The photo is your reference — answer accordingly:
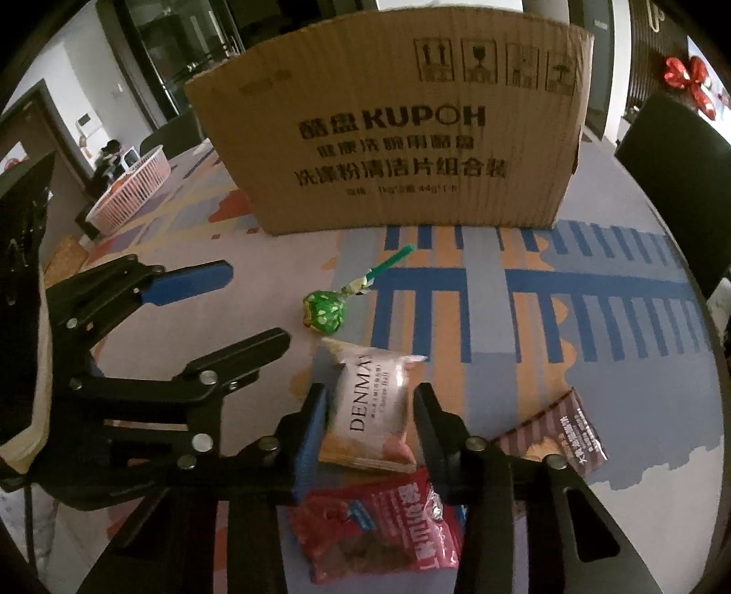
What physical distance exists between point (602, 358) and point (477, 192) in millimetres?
128

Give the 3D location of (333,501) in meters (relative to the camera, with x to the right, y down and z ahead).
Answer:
(-0.016, 0.081, 0.103)

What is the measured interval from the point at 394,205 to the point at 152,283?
158mm

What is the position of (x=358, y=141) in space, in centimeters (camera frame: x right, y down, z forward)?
(-0.6, -9.9, 13.9)

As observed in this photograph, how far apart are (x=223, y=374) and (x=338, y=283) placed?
10.3 centimetres

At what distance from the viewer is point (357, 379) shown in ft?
0.371

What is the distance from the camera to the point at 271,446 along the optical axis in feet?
0.243

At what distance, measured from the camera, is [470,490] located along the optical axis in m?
0.062

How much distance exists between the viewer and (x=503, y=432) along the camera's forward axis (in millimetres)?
117

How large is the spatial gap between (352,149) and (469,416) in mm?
159

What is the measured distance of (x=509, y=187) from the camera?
0.487 ft

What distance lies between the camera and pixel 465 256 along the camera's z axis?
0.576ft

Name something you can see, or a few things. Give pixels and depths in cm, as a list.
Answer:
- multicoloured geometric cloth (594, 365): 12.0 cm
- green stick (323, 313): 15.0 cm

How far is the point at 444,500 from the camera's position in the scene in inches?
2.58

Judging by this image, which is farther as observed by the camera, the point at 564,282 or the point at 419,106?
the point at 564,282

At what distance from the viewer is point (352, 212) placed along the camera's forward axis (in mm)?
192

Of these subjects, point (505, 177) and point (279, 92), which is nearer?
point (279, 92)
